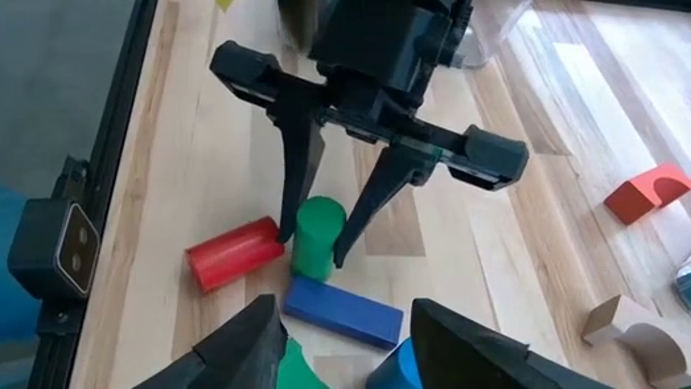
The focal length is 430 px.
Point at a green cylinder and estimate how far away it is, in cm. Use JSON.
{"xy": [320, 216], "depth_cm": 25.4}
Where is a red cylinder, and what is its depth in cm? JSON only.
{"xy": [243, 249], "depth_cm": 27.3}
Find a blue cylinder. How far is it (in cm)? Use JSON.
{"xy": [394, 383], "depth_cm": 22.4}
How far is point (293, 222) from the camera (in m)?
0.26
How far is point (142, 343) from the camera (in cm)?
25.8
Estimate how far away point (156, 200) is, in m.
0.31
